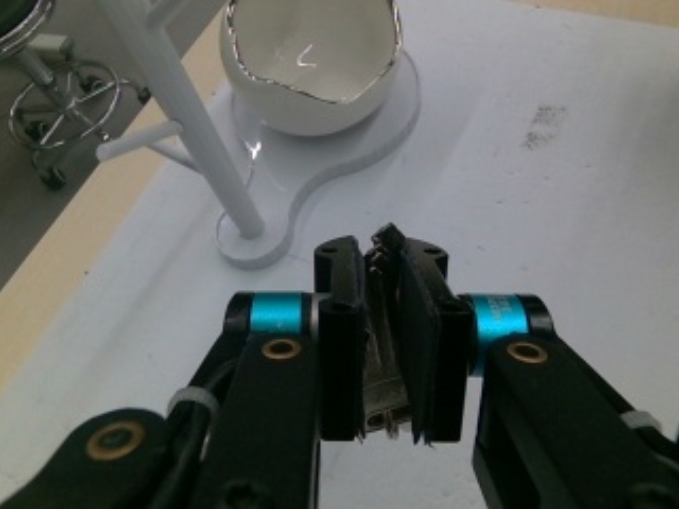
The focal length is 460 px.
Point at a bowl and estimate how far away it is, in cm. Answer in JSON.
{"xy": [308, 49], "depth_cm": 38.2}
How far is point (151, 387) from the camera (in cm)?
31.9
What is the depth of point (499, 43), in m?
0.42
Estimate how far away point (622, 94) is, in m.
0.38
